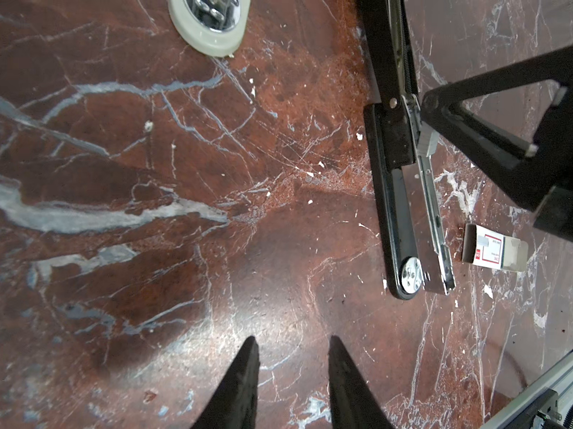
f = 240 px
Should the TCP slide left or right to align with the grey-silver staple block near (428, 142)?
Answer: right
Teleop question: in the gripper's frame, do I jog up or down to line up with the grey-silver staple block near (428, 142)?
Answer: up
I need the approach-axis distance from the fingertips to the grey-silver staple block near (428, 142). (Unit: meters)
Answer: 0.108 m
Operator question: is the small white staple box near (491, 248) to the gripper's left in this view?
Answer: no
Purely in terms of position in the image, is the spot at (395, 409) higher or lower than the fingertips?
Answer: lower
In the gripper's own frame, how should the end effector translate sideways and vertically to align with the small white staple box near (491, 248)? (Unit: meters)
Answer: 0.225 m to the right, then 0.066 m down
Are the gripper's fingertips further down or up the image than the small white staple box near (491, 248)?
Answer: down
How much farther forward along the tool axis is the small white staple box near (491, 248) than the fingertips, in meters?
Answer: 0.161 m
